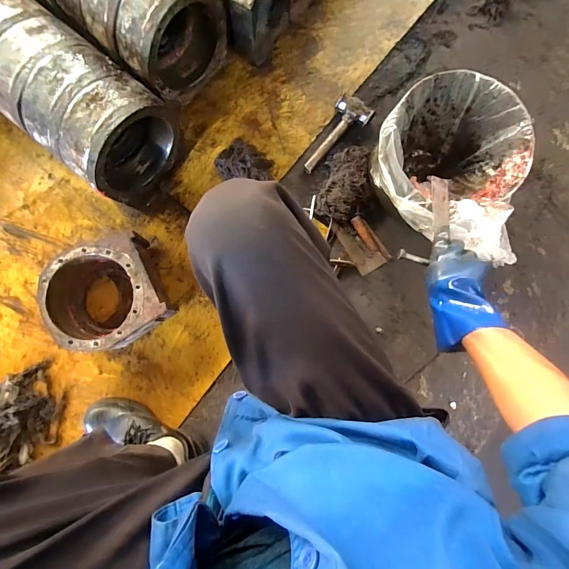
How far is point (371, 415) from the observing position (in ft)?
1.287

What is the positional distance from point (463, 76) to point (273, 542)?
0.827 metres

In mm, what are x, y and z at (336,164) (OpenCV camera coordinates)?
(125, -287, 815)

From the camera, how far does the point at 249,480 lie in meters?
0.333

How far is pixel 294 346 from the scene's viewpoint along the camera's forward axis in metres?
0.356

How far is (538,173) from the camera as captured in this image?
2.833 feet

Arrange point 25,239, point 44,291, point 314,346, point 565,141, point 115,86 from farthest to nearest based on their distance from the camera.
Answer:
point 565,141
point 25,239
point 44,291
point 115,86
point 314,346

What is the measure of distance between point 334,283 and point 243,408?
0.759 ft

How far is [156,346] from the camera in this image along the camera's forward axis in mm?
781

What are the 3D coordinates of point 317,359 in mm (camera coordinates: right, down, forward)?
(35, 80, 359)

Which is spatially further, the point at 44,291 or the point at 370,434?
the point at 44,291

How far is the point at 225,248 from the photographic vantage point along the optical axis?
321 mm

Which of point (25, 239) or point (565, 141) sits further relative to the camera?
point (565, 141)

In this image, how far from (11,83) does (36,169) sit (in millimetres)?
238

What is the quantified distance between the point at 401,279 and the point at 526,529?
589 mm

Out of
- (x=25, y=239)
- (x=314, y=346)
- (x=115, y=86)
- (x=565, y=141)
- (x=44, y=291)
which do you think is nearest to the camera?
(x=314, y=346)

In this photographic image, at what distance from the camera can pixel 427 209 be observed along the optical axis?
66.2cm

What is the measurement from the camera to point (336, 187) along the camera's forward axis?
79.7 cm

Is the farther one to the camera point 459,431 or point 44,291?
point 459,431

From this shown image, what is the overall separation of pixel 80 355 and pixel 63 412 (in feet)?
0.408

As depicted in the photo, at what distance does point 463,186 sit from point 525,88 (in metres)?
0.405

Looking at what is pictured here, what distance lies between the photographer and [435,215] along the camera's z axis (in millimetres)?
642

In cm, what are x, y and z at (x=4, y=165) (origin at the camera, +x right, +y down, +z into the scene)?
(-64.8, -27.6, 78.6)
